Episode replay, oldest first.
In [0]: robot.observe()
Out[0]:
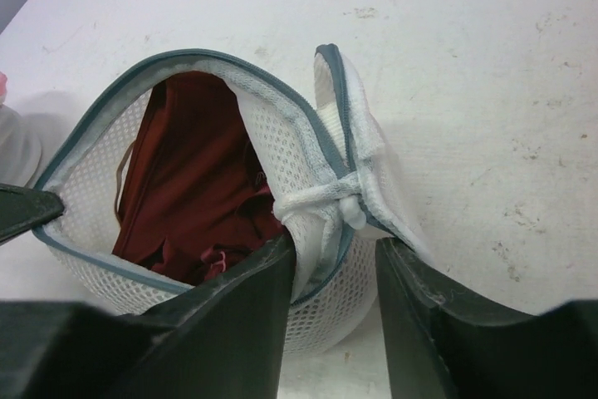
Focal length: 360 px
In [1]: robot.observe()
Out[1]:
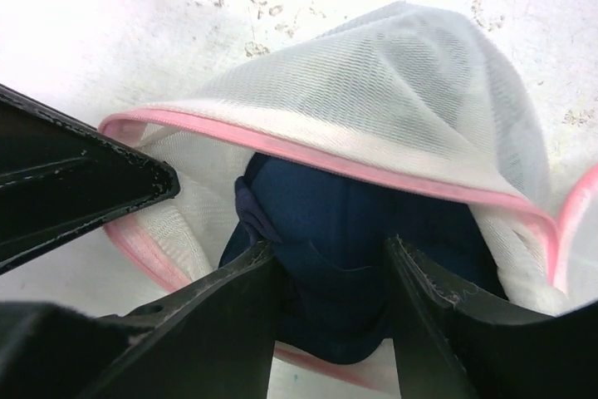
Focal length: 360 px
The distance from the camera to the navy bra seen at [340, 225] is 5.3 inches.
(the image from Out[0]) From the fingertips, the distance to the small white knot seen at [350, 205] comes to 1.0 inches.
